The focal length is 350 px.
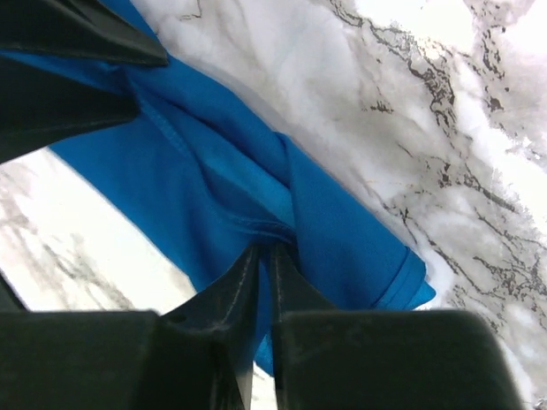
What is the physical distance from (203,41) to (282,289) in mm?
110

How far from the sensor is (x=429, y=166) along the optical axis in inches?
4.90

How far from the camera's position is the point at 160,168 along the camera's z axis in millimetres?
163

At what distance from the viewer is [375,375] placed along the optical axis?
0.030 meters

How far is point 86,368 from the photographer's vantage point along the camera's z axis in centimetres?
3.1

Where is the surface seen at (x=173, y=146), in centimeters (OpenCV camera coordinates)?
(-4.5, -2.6, 15.6)

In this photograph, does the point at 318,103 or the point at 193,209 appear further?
the point at 193,209

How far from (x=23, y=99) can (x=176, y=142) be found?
0.056 meters

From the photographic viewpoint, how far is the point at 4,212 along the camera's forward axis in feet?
0.788

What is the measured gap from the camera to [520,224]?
118mm

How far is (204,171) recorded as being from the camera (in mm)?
149

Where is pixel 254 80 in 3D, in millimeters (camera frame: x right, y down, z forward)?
(-8, -51, 142)

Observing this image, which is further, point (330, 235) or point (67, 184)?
point (67, 184)

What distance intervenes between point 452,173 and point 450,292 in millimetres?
47

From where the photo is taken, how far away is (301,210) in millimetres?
136

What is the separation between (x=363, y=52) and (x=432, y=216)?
0.065 meters

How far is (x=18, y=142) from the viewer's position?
11.0 centimetres

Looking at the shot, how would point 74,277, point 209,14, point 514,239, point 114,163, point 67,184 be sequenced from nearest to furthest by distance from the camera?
point 514,239, point 209,14, point 114,163, point 67,184, point 74,277

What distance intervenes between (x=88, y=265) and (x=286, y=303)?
18.1 cm

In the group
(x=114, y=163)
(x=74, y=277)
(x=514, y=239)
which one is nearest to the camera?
(x=514, y=239)

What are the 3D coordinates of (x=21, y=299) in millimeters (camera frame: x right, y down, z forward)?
(-192, 72, 264)

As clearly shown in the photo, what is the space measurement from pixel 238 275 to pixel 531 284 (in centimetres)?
10.5

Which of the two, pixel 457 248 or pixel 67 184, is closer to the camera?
pixel 457 248
